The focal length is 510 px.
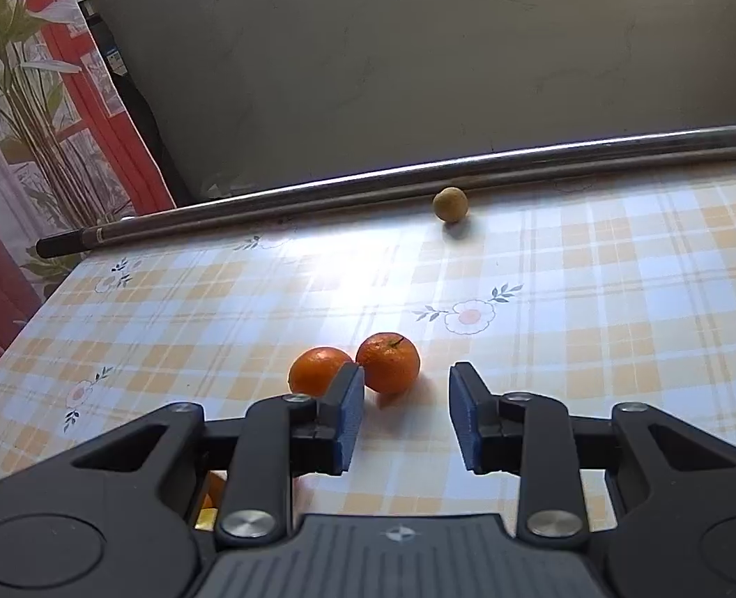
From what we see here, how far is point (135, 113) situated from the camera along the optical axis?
58.31 inches

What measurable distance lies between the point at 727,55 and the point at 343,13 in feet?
3.499

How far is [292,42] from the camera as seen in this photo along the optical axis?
4.454 feet

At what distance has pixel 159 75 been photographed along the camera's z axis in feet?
5.029

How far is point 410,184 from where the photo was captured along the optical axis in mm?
439

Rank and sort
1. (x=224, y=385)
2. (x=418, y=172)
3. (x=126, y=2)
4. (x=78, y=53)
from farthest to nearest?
(x=126, y=2)
(x=78, y=53)
(x=418, y=172)
(x=224, y=385)

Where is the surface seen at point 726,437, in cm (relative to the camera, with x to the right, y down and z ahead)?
(16.3, 6.9, 19.3)

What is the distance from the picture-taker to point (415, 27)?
1.246 meters

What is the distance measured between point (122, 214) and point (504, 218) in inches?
33.86

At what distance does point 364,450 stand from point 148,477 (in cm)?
21.0

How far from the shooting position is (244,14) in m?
1.325

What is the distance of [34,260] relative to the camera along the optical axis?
2.704ft

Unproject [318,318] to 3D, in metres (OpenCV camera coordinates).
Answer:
(-0.034, 0.014, 0.365)

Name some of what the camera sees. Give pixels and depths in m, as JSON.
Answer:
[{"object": "single metal pole", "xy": [474, 173], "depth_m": 0.414}, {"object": "checked table", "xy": [717, 344], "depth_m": 0.230}]

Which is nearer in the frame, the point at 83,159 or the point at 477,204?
the point at 477,204

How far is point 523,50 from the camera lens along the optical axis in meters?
1.210

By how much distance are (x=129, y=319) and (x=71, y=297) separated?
0.475ft

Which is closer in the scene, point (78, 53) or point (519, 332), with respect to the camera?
point (519, 332)
